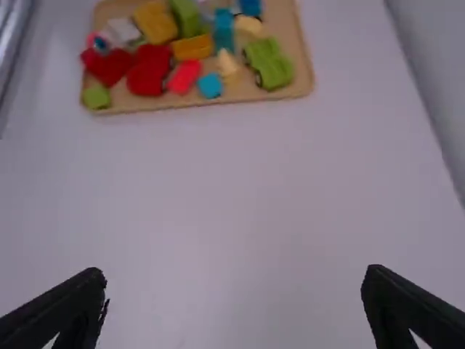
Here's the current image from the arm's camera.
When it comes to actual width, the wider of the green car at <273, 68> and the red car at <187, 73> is the green car.
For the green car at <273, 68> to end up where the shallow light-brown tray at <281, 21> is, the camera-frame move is 25 mm to the right, 116 mm up and 73 mm forward.
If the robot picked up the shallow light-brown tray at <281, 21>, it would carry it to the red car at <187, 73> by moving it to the left in the frame.
